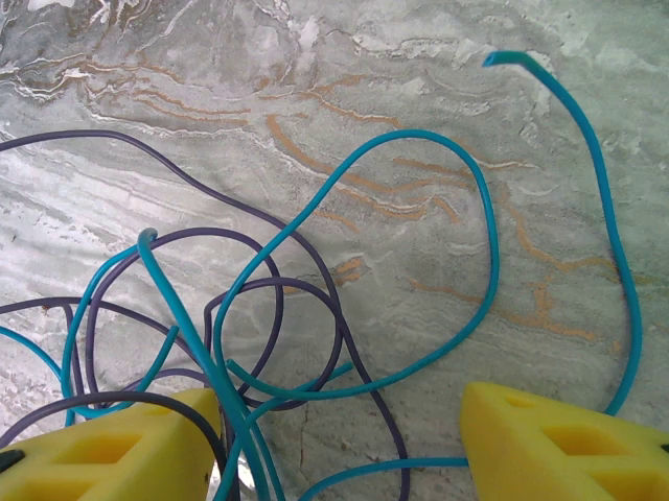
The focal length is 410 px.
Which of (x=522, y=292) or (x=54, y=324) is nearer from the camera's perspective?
(x=522, y=292)

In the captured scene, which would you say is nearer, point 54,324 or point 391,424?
point 391,424

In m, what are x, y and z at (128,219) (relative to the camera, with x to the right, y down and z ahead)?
(-0.065, -0.010, 0.126)

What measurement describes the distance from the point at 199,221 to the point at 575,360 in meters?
0.103

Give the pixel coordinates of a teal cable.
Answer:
(418, 134)

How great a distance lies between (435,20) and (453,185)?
0.046 meters

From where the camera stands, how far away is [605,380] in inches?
3.47

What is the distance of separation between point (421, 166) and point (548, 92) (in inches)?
1.37

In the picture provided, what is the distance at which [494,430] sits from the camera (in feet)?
0.251

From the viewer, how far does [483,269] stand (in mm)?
97

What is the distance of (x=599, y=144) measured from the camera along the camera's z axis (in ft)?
0.308

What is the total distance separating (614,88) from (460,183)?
0.041 meters

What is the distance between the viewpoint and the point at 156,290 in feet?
0.394

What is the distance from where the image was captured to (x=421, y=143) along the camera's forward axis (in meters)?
0.105

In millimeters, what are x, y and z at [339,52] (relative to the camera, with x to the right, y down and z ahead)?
(1, -56, 114)

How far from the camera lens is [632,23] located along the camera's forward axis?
0.095m

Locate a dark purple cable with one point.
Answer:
[105,134]

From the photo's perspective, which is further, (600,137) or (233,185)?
(233,185)

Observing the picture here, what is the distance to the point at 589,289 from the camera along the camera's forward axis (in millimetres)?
91
